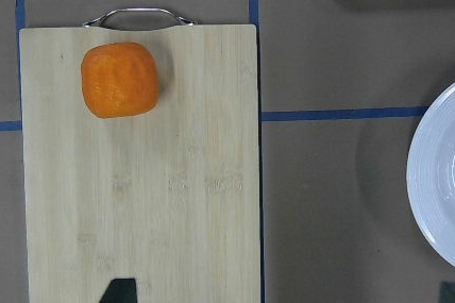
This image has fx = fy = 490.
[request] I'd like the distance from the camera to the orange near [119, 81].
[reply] Its depth is about 43.1cm.
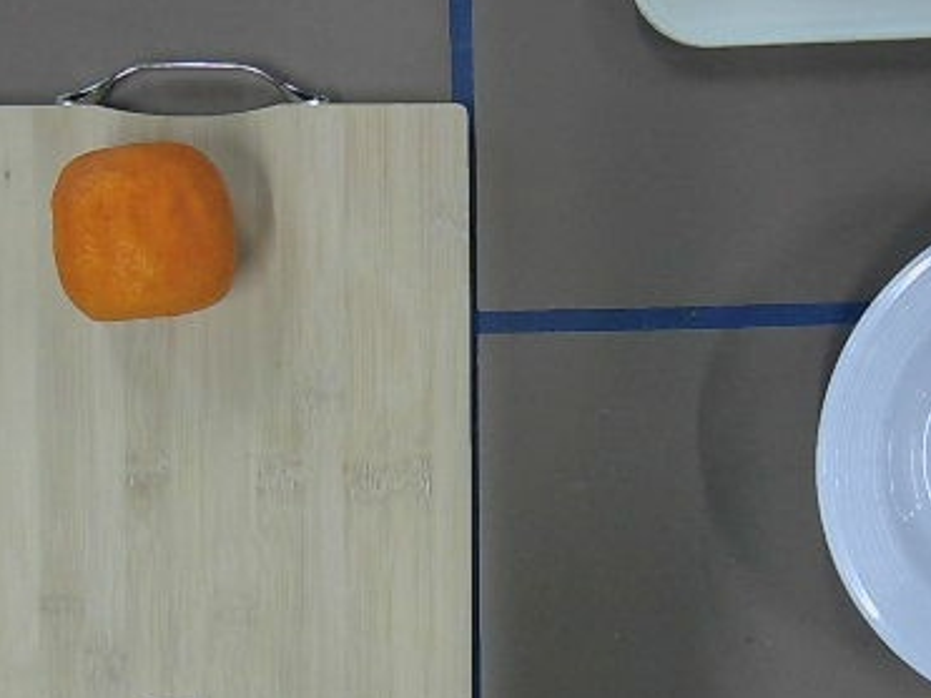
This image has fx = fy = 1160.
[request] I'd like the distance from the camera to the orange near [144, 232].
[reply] Its depth is about 43.2cm.
